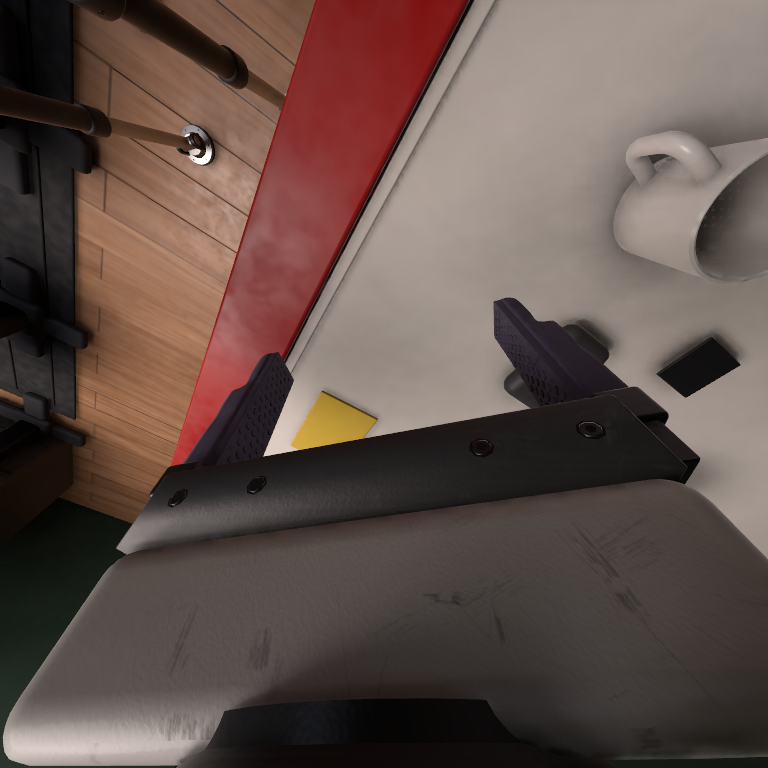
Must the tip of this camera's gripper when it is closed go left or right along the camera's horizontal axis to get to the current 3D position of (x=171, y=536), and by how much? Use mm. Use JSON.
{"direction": "left", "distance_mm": 45}

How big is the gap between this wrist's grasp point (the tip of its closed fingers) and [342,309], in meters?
0.198

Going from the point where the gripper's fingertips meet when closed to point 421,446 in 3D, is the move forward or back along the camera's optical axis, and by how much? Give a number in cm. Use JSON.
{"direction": "back", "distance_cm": 8.9}

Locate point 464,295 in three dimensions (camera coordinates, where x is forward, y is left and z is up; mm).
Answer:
(311, -87, 95)

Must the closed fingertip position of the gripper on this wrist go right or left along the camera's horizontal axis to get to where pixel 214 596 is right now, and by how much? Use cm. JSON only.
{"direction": "left", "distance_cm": 2.9}

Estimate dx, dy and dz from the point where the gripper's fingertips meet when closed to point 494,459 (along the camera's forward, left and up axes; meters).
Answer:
(-0.095, -0.021, -0.036)

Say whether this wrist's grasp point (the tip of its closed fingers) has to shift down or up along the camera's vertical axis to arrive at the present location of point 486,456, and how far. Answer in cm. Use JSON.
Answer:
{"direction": "down", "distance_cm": 3.5}

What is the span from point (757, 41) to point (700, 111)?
1.52 inches

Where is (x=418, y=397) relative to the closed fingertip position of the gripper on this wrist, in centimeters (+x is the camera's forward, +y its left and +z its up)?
(24.1, -4.7, -3.9)

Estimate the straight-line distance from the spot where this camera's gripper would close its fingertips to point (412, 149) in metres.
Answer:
0.201

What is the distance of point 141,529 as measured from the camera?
64mm

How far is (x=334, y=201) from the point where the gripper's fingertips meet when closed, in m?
0.188

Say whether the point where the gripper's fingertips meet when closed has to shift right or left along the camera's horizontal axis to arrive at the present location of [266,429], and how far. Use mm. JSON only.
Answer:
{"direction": "left", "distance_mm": 52}

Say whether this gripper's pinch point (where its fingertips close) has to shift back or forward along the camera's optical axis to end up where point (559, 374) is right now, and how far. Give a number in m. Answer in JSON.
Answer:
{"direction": "back", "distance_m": 0.063}

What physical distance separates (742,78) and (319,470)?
0.390m

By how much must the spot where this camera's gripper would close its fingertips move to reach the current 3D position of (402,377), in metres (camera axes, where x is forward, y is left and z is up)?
(0.225, -0.024, -0.012)

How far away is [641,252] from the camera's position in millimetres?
241

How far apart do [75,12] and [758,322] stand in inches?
62.01

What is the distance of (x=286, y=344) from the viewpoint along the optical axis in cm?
35.0

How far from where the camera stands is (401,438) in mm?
66
